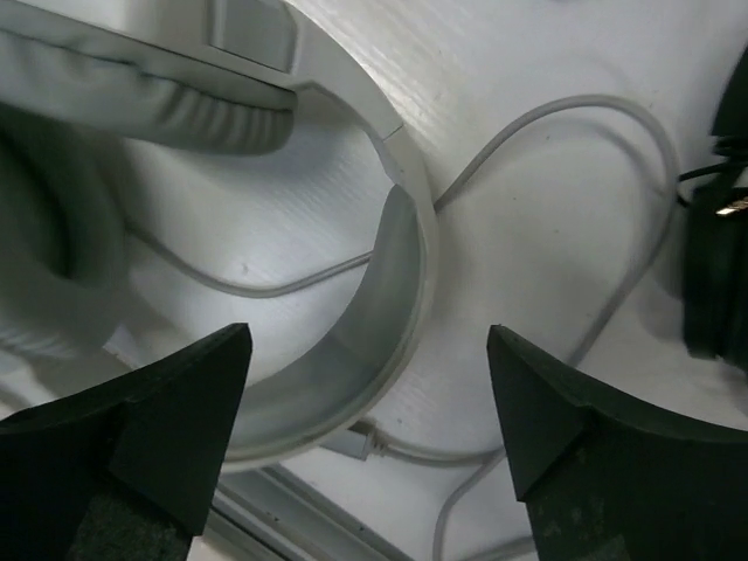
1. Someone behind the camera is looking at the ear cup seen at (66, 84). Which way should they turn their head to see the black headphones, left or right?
right
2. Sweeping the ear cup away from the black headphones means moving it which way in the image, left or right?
left
